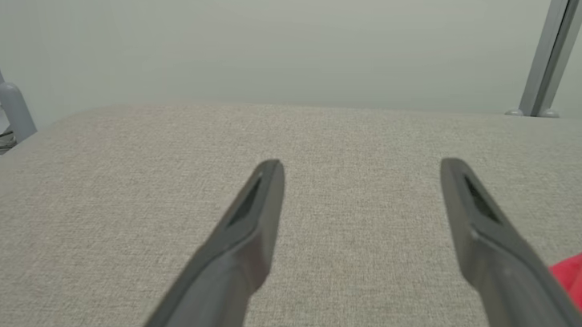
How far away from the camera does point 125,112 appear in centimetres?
44.7

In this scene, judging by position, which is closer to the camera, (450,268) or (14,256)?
(450,268)

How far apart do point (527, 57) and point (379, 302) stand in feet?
2.02

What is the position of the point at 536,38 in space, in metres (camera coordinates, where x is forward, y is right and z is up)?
(0.606, 0.426, 0.219)

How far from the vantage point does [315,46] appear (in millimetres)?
683

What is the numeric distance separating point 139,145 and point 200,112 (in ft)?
0.25

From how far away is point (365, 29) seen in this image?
0.65 metres

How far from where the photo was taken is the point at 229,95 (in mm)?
767

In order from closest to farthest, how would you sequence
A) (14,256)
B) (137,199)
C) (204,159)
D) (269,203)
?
(269,203) < (14,256) < (137,199) < (204,159)

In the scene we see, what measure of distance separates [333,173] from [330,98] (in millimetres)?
438

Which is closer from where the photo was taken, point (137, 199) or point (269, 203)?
point (269, 203)

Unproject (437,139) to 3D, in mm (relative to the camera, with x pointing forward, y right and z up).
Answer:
(357, 139, 22)

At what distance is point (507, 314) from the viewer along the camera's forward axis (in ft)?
0.20

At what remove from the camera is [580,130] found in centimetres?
36.7

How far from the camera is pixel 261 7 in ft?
2.17

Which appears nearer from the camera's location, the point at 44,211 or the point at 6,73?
the point at 44,211

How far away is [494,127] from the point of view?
1.232ft

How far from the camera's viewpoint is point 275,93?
0.75 m

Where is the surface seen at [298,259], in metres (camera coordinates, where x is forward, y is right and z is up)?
(0.247, 0.005, -0.059)

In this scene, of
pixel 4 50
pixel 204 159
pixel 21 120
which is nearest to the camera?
pixel 204 159

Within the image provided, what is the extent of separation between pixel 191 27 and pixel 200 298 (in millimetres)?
697

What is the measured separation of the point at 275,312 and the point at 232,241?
15.3cm

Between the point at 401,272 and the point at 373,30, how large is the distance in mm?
517
